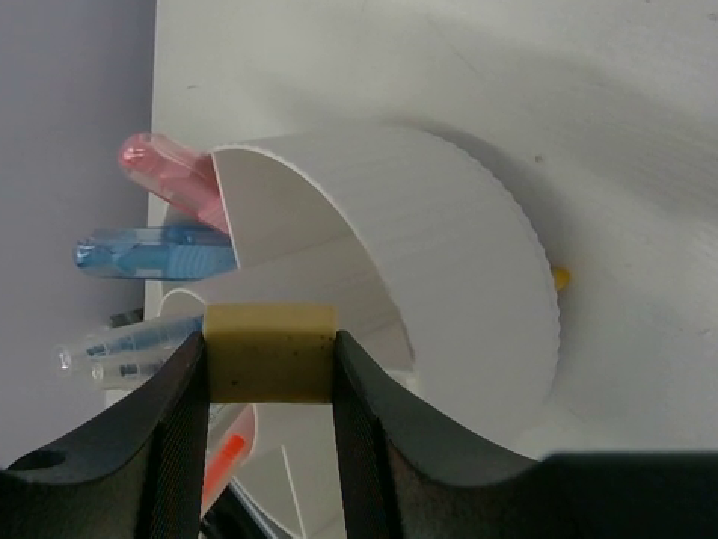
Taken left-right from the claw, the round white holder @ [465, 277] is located 5.4 cm to the right.
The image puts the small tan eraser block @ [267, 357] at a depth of 13.6 cm.
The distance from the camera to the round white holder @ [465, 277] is 16.7 cm.
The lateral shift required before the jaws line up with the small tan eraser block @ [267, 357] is 0.1 cm to the left.
